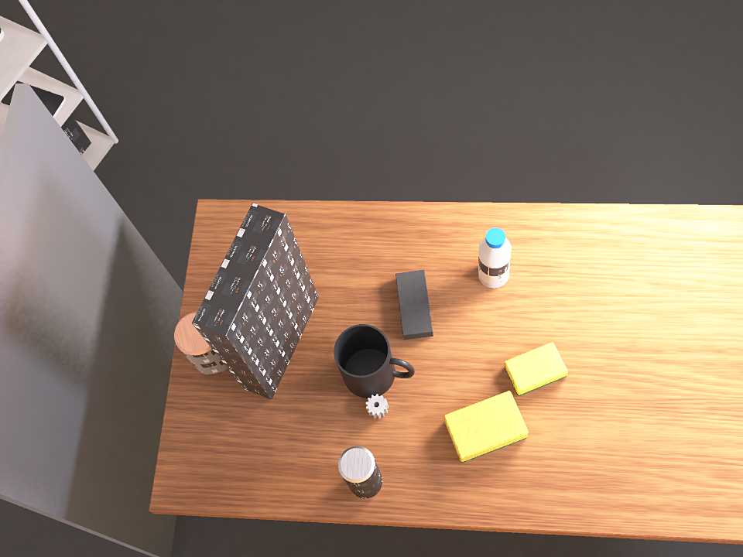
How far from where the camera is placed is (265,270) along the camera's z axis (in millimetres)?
1284

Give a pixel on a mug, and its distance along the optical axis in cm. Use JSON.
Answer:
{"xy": [367, 358], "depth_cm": 151.6}

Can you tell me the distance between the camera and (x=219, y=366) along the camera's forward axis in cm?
150.5

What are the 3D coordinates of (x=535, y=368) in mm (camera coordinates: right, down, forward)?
(259, 143, 1459)

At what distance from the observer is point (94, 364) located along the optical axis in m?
1.644

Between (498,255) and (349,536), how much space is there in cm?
90.5

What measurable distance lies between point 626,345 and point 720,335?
150 millimetres

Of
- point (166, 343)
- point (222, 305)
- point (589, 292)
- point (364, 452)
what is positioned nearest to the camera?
point (222, 305)

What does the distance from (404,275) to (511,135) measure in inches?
39.76

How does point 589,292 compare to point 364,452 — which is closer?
point 364,452

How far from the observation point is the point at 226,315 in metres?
1.236

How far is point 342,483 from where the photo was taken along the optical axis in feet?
4.730

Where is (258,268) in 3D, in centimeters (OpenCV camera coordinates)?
(-15.5, -1.3, 125.9)

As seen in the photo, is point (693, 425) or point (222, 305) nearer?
point (222, 305)

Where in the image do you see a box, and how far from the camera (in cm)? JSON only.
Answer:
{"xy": [258, 302], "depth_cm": 130.1}

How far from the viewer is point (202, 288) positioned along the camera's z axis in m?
1.601

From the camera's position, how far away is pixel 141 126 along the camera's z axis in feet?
8.399

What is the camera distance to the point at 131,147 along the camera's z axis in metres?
2.535

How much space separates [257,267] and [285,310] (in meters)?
0.181
